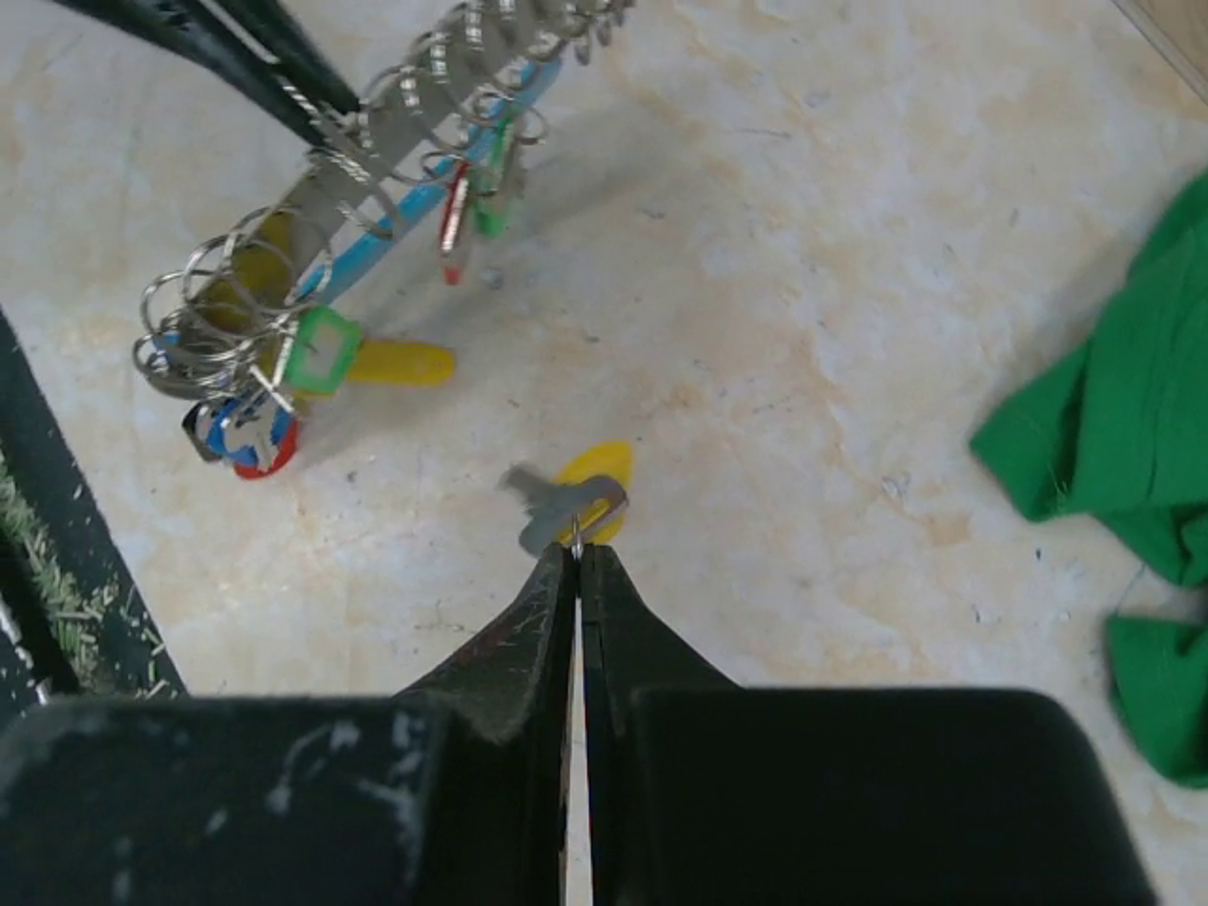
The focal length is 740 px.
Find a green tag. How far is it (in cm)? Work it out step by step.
Location: (325, 344)
Edges: (304, 392), (337, 315)
Size in pixels = sqrt((337 - 304)**2 + (392 - 315)**2) = 84 px
Physical size ~ 2.0 cm
Depth = focal length * physical size / size in pixels = 740 * 2.0 / 84 = 17.6 cm
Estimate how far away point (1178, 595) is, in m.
0.28
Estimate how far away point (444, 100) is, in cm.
14.6
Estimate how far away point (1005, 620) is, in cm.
28.1
